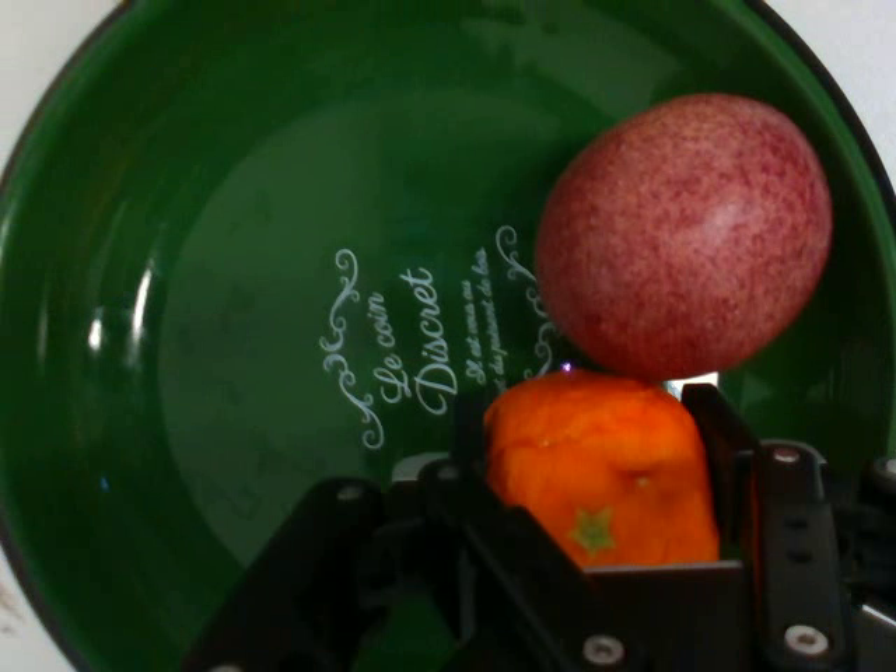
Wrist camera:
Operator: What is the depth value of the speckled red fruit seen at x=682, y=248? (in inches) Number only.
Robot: 6
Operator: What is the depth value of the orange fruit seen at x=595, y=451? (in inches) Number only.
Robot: 6
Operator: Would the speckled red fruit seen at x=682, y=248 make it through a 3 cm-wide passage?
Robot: No
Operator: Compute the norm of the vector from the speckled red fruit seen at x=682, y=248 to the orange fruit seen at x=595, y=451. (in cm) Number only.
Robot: 4
